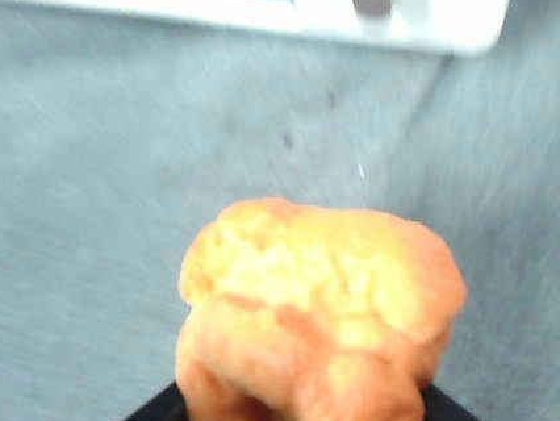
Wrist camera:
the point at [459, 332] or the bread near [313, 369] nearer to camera bread near [313, 369]
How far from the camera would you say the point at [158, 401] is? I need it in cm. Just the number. 10.4
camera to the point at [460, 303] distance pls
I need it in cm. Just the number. 9.6
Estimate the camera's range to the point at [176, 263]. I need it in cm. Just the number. 22.4
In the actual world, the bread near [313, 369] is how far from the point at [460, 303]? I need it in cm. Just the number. 2.8
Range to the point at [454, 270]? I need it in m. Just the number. 0.097
